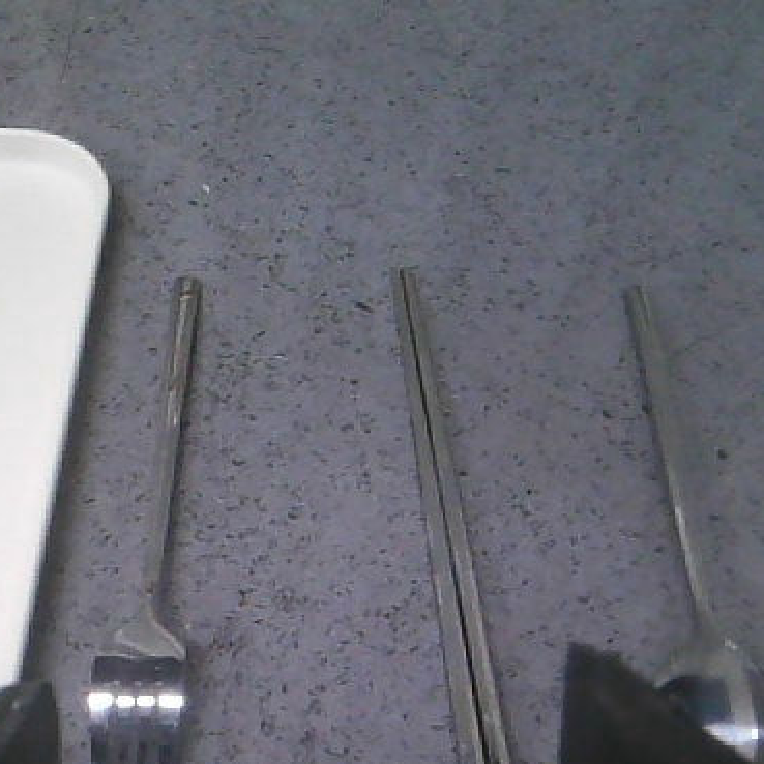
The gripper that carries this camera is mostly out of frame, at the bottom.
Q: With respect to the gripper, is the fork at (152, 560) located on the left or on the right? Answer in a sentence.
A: In this image, the fork at (152, 560) sits on the gripper's left.
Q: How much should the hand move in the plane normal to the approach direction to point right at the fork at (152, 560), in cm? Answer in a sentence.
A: In the tool frame, pointing the fingers straight at the fork at (152, 560) calls for a shift of 4.7 centimeters left and 5.7 centimeters down.
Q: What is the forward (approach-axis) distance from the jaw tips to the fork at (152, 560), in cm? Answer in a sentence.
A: The gripper's remaining advance to be level with the fork at (152, 560) is 17.1 centimeters.
